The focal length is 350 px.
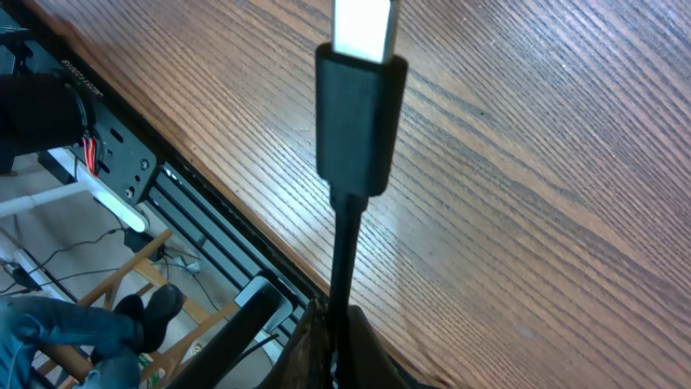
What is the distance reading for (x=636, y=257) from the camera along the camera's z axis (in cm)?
22.5

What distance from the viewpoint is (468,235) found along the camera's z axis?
0.257 meters

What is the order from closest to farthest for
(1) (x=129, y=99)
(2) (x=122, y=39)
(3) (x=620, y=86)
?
1. (3) (x=620, y=86)
2. (2) (x=122, y=39)
3. (1) (x=129, y=99)

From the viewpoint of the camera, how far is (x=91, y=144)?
31.4 centimetres

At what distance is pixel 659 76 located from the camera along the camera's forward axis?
0.625ft

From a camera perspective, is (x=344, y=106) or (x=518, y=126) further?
(x=518, y=126)

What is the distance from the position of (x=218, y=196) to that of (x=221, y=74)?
0.353 feet

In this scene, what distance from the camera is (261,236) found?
1.046 ft

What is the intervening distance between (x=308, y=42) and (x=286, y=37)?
0.058 feet

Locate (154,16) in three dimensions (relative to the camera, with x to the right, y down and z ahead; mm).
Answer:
(-153, -144, 284)

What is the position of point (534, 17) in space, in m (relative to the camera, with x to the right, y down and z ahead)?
(0.111, -0.101, 0.200)

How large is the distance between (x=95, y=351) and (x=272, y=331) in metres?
1.108

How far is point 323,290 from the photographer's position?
321 millimetres

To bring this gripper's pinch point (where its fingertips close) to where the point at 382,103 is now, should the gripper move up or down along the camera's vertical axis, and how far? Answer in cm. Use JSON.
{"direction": "up", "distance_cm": 5.2}

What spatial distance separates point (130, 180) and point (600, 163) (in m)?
0.372

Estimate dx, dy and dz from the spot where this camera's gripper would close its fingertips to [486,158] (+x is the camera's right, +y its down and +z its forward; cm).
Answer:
(9.7, -5.8, 14.0)

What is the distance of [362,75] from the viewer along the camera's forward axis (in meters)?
0.065

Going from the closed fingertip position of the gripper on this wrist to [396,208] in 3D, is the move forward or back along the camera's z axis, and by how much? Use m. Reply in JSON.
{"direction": "forward", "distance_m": 0.174}

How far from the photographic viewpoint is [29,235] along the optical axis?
215.5 centimetres

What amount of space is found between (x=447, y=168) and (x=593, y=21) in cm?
11.5

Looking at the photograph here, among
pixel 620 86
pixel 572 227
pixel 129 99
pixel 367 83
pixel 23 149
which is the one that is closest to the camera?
pixel 367 83

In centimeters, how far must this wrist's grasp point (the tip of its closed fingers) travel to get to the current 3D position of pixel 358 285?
21.7

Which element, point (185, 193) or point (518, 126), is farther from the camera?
point (185, 193)

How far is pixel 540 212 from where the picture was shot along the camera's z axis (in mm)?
235

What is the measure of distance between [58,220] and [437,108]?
8.072ft

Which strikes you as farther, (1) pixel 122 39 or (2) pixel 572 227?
(1) pixel 122 39

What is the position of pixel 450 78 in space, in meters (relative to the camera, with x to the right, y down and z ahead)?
(0.070, -0.074, 0.226)
